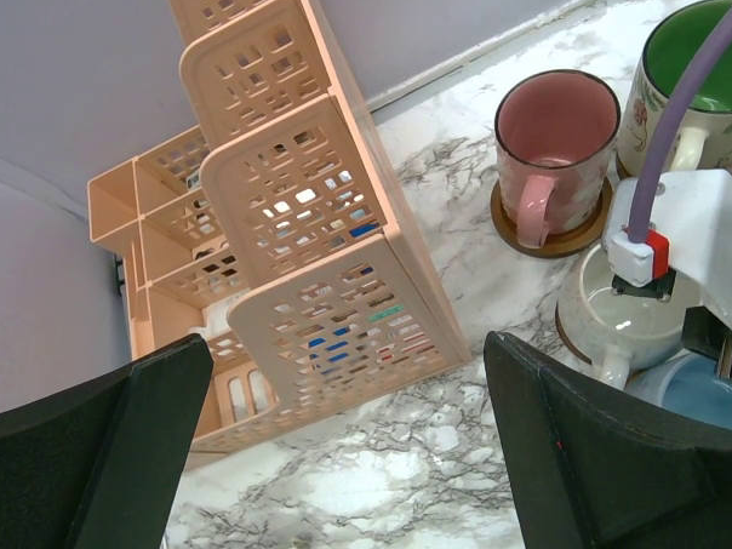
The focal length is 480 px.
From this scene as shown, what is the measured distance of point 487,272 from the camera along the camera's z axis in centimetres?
45.2

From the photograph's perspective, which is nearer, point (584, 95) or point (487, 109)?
point (584, 95)

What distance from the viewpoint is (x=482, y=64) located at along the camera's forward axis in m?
0.540

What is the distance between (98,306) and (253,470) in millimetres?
279

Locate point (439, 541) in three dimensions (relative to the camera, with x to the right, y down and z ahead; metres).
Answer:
(0.061, 0.220, 0.385)

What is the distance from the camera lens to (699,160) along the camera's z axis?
359mm

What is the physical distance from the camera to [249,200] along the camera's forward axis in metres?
0.270

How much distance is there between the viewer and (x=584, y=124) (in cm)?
36.9

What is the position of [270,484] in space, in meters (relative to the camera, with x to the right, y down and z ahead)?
(-0.090, 0.199, 0.445)

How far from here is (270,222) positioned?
0.956 feet

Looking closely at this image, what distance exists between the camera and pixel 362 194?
0.297 m

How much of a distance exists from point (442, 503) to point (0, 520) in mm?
384

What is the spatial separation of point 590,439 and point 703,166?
382 millimetres

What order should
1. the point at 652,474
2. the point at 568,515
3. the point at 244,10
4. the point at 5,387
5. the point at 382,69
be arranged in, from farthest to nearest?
the point at 382,69
the point at 5,387
the point at 244,10
the point at 568,515
the point at 652,474

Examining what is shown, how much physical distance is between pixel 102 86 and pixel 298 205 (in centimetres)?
30.3

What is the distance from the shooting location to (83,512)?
82 mm

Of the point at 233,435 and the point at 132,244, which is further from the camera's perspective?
the point at 132,244

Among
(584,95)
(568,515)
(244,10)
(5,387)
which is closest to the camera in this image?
(568,515)

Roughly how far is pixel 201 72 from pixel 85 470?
0.840ft

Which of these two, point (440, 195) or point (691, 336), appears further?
point (440, 195)

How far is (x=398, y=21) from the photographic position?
0.494 m

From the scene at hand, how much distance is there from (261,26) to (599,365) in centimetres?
32.0

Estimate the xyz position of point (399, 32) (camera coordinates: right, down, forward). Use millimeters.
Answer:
(35, -257, 506)
